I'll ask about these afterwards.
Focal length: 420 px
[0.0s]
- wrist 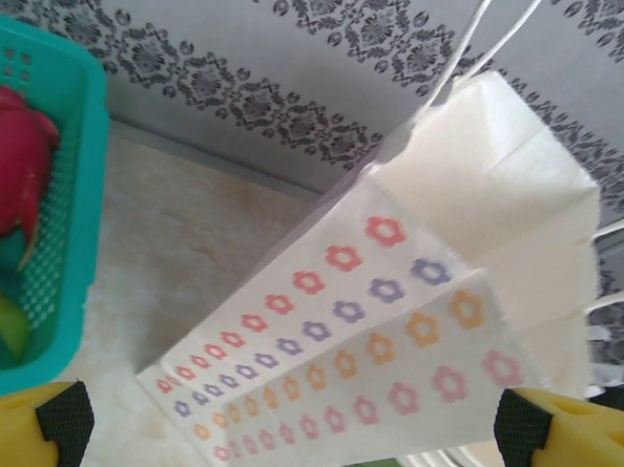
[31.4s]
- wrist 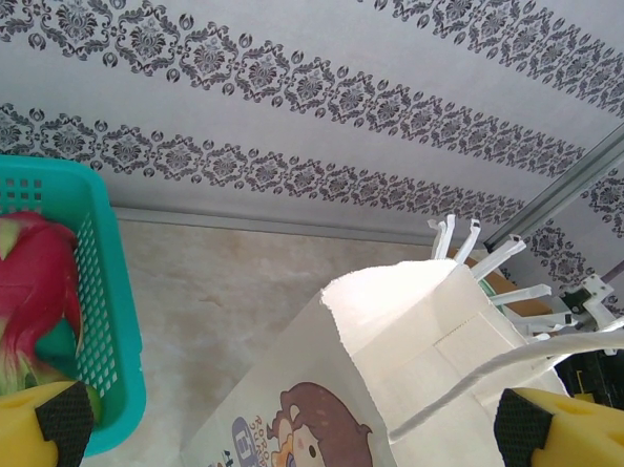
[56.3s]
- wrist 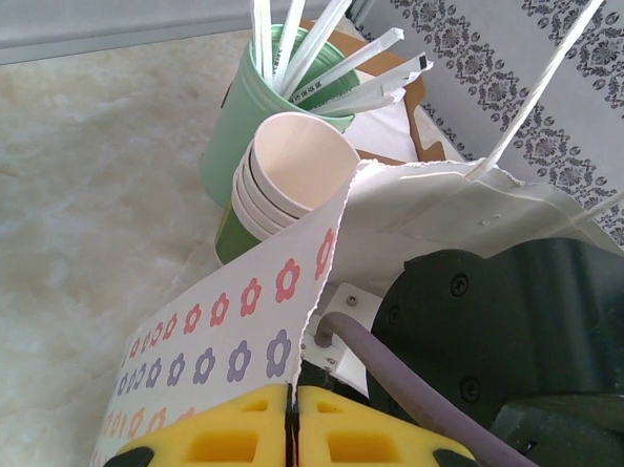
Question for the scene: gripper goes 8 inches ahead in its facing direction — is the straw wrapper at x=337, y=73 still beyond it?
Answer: yes
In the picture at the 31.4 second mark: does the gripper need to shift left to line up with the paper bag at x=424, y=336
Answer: no
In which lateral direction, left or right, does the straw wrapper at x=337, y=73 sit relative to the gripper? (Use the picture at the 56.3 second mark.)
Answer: right
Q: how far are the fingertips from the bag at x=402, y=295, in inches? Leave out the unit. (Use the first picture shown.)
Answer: 3.3
